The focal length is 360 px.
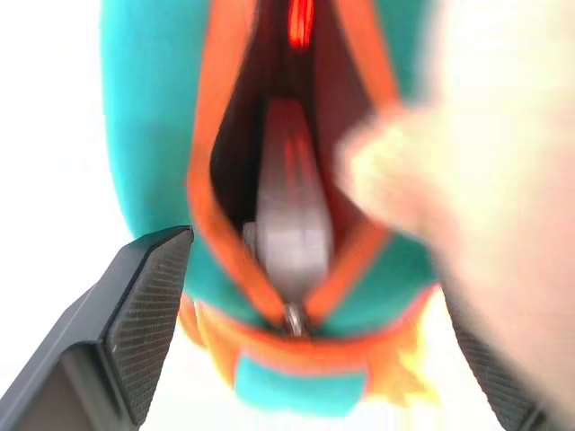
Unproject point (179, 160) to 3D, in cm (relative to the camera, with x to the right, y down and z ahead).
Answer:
(-2.8, -1.5, 9.3)

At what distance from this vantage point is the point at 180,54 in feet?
0.26

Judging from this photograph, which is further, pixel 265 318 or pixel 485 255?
pixel 265 318

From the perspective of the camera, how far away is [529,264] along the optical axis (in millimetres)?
65

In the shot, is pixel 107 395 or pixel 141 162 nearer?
pixel 107 395

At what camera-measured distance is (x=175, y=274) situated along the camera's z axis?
0.09m

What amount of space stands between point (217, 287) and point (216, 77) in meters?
0.07

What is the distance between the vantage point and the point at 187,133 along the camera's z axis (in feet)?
0.29

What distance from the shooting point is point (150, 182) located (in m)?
0.10

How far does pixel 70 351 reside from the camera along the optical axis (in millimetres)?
62

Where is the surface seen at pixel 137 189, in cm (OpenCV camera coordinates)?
(-4.1, -0.7, 9.6)

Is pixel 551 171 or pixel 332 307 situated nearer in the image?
pixel 551 171

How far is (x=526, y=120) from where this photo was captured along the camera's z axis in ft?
0.26

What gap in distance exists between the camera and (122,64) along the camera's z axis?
0.266ft

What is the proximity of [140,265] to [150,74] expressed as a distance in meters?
0.04

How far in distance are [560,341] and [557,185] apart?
3.0cm

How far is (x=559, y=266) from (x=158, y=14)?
9.4cm

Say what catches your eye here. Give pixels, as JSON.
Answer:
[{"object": "white box", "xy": [290, 211]}]
